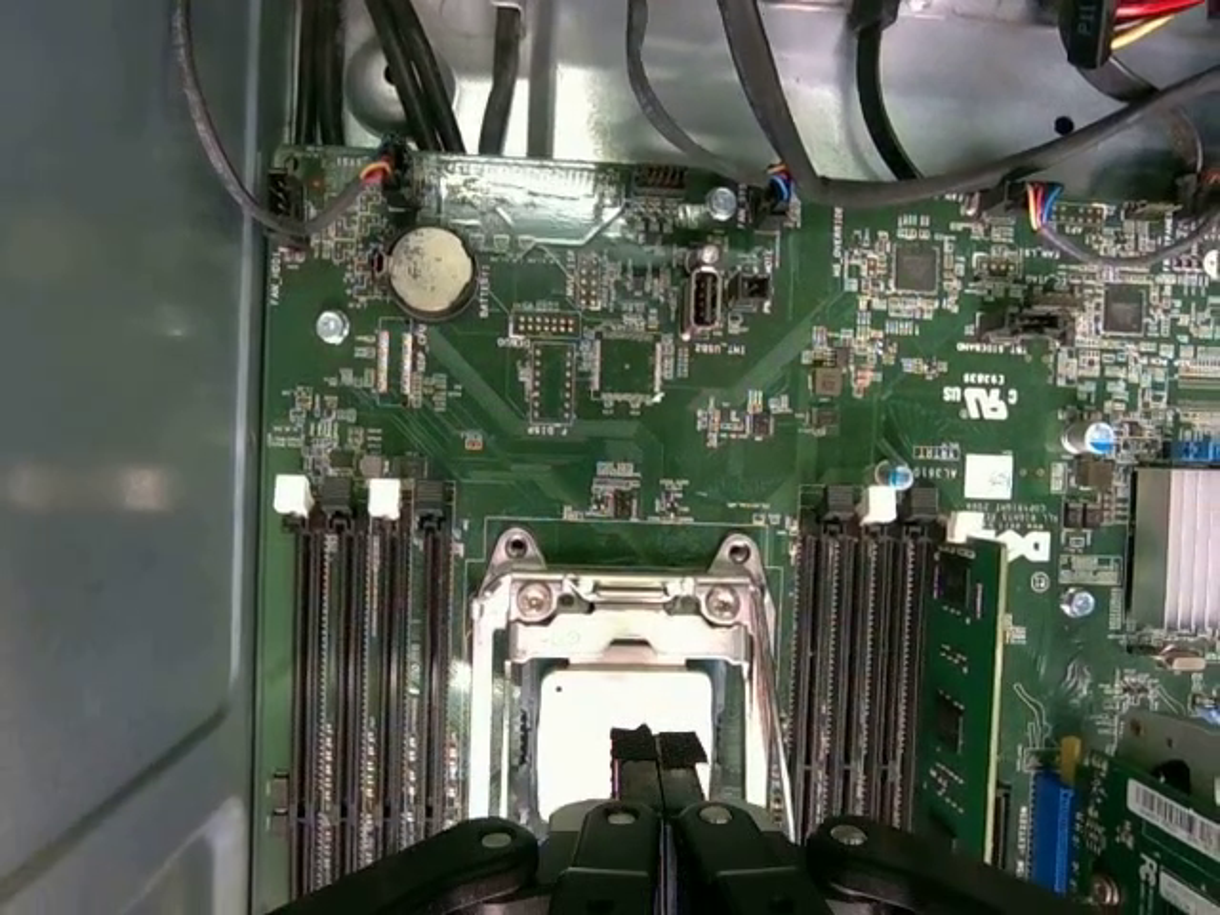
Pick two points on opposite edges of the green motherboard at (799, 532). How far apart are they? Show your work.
True size ≈ 22.4 cm
Edges: (262, 532), (1129, 532)
Size in pixels = 1129 − 262 = 867 px
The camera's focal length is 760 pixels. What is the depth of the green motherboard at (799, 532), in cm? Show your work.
Depth = focal length × true size / size in pixels = 760 × 22.4 / 867 = 19.6 cm
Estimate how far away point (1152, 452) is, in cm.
20.0
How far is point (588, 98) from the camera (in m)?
0.20
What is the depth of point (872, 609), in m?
0.19
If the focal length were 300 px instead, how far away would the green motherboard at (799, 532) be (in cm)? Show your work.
Depth = focal length × true size / size in pixels = 300 × 22.4 / 867 = 7.8 cm
